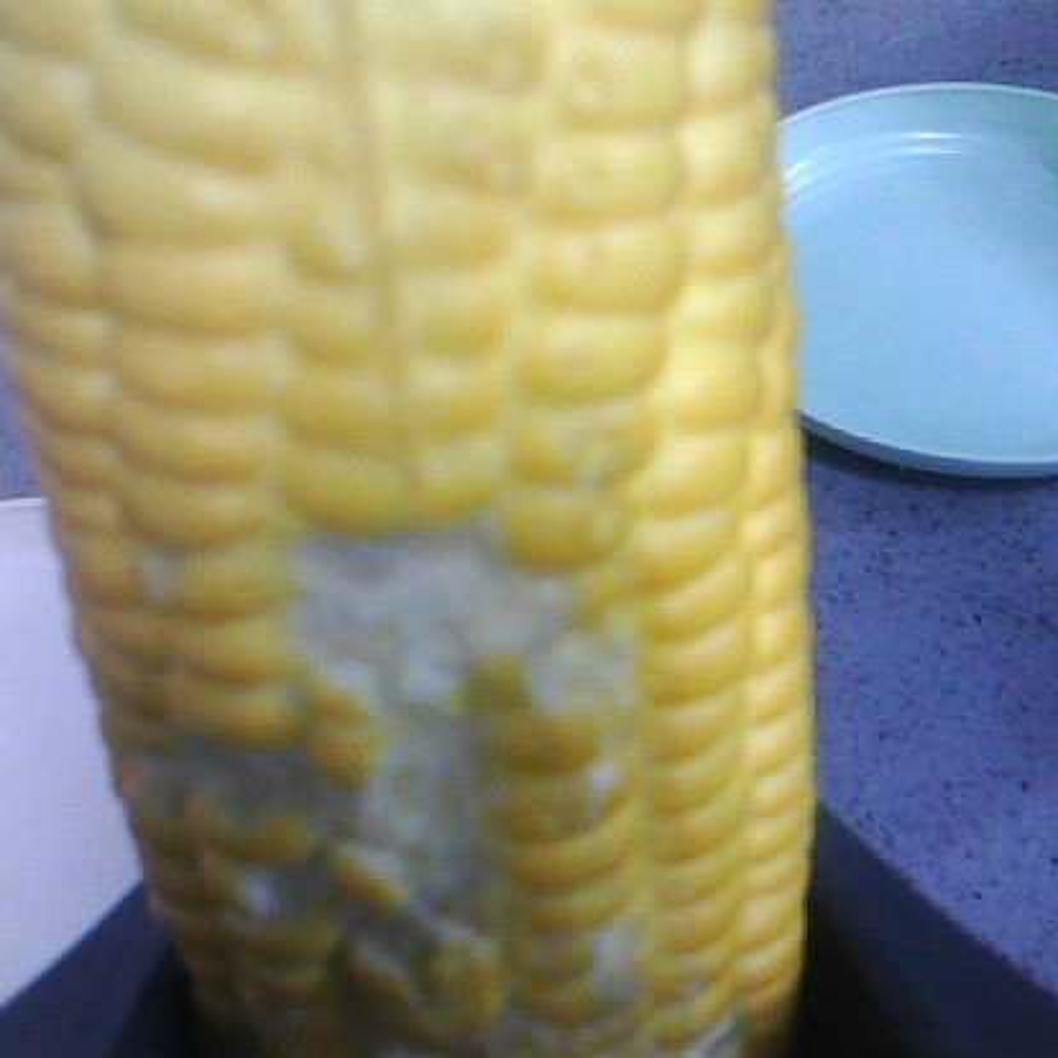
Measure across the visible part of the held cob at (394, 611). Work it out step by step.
Real span ≈ 4.6 cm
Edges: (78, 631), (802, 586)
Span in the image = √((802 - 78)² + (631 - 586)²) = 725 px
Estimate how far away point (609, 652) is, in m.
0.073
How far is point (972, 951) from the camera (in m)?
0.083
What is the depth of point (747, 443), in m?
0.074
